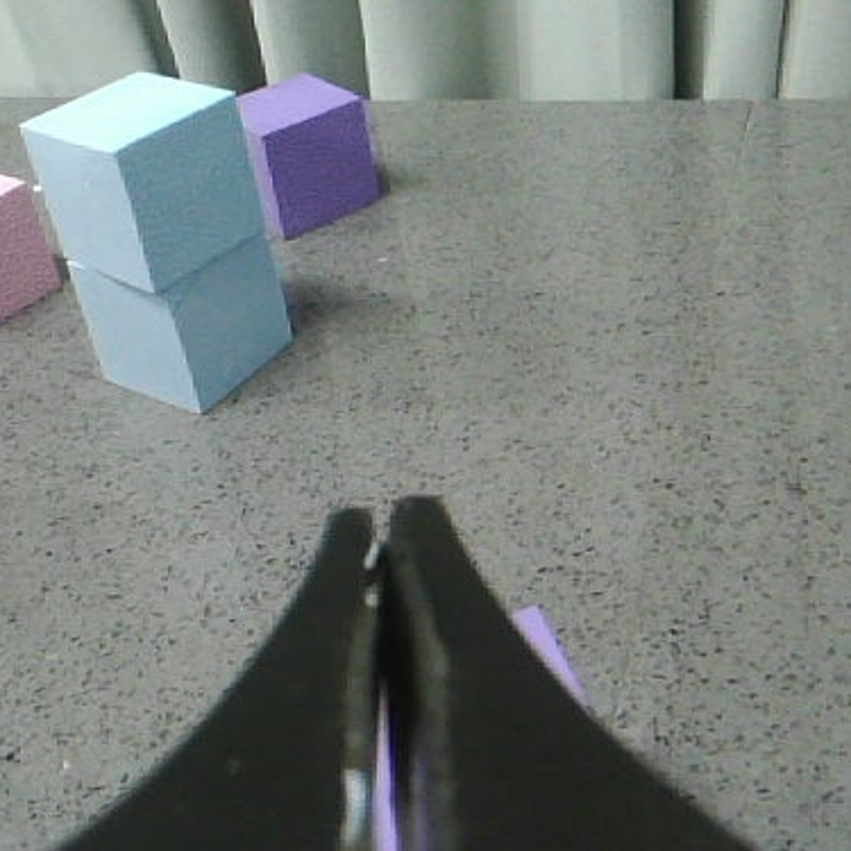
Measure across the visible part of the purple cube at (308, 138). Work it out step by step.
Actual size ~ 8.0 cm
Endpoints: (294, 78), (328, 221)
Apparent size = sqrt((328 - 294)**2 + (221 - 78)**2) = 147 px
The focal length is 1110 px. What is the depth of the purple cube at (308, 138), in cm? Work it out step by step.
Depth = focal length * actual size / apparent size = 1110 * 8.0 / 147 = 60.4 cm
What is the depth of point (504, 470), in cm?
40.2
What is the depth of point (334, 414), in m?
0.445
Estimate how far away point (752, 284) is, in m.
0.481
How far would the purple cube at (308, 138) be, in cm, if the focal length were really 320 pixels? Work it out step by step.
Depth = focal length * actual size / apparent size = 320 * 8.0 / 147 = 17.4 cm
